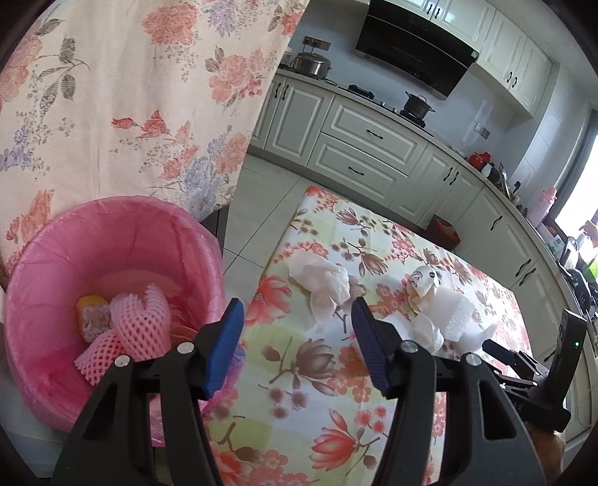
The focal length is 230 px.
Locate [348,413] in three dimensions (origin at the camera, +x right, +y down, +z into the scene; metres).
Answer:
(0.056, 0.181, 0.197)

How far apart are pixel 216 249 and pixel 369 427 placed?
25.2 centimetres

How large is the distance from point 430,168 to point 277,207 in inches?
45.17

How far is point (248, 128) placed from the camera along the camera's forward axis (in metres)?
0.54

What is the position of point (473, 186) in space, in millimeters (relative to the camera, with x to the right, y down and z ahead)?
(1353, -456, 1350)

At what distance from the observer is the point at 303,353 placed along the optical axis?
0.777 ft

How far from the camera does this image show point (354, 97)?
50.98 inches

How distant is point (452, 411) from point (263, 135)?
1.91 metres

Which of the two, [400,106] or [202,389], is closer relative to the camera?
[202,389]

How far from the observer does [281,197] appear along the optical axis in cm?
153.9

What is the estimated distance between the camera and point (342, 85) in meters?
1.53

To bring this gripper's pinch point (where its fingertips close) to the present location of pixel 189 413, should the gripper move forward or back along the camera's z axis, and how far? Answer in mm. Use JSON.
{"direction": "back", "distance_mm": 84}

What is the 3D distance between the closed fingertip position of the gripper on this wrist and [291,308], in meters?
0.15

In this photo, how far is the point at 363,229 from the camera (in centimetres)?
44.3

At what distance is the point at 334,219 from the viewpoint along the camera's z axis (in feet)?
1.42

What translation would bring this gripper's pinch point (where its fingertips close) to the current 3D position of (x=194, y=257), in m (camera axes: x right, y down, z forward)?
(-0.104, -0.023, 0.086)

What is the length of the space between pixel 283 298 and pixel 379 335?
203mm

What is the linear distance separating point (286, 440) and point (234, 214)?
123.1cm

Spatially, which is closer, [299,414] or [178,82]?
[299,414]

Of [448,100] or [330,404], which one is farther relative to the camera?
[448,100]

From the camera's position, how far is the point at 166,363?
0.210 ft

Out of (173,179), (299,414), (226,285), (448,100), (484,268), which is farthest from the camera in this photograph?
(448,100)

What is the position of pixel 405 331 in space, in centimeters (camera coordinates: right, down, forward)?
(13.7, 10.7, 25.5)

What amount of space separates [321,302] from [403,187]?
5.272 feet

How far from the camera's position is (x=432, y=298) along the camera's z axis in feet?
0.99

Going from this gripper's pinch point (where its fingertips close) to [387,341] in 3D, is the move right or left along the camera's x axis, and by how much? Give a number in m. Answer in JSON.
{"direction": "right", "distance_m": 0.036}

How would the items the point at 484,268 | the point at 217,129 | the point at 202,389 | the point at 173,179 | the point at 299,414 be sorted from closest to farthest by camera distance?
the point at 202,389 → the point at 299,414 → the point at 173,179 → the point at 217,129 → the point at 484,268
